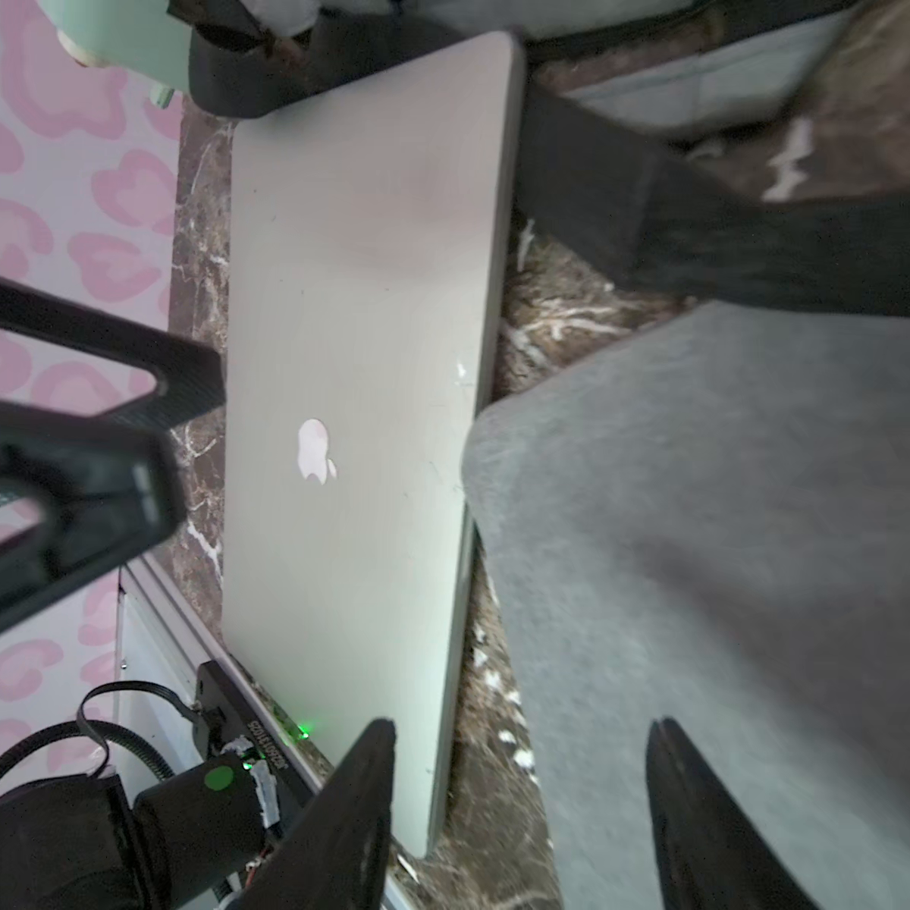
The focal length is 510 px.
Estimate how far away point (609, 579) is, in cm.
14.0
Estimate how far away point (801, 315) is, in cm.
11.0
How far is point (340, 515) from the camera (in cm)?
24.9
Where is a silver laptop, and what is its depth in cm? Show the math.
Pixel: (373, 175)
Endpoints: (312, 741), (382, 73)
Size in pixels = sqrt((382 - 312)**2 + (741 - 73)**2) = 672 px
Physical size ~ 30.7 cm
Distance = focal length * physical size / size in pixels = 510 * 30.7 / 672 = 23.3 cm
